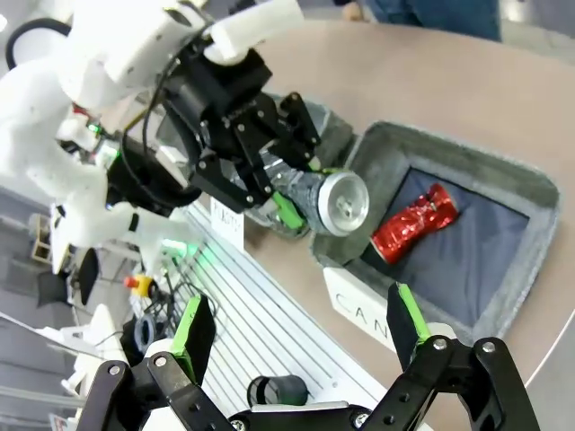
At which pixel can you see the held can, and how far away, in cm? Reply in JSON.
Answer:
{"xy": [328, 202], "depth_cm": 25.6}

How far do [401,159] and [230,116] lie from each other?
31.7cm

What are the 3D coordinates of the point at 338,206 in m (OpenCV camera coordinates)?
(0.047, -0.016, 0.265)

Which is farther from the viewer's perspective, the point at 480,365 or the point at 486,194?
the point at 486,194

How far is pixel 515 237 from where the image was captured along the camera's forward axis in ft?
1.155

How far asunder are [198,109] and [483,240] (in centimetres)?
38.3

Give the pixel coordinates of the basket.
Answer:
[467, 148]

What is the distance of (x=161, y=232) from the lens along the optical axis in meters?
0.970

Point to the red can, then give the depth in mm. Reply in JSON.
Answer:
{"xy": [415, 220], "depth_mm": 411}

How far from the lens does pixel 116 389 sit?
8.1cm

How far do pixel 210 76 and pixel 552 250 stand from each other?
438 mm

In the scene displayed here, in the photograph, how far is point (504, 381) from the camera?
0.070 meters

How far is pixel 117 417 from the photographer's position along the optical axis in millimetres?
75

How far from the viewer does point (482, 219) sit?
0.392 meters

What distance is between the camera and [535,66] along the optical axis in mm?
384

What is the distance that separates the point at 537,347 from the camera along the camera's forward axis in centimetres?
29.0

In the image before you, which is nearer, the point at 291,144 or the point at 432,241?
the point at 291,144

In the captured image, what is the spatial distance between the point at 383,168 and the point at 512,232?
0.694 feet

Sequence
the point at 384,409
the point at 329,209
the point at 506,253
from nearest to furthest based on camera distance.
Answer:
the point at 384,409 < the point at 329,209 < the point at 506,253

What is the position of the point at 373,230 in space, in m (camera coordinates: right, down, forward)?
(0.140, 0.007, 0.486)
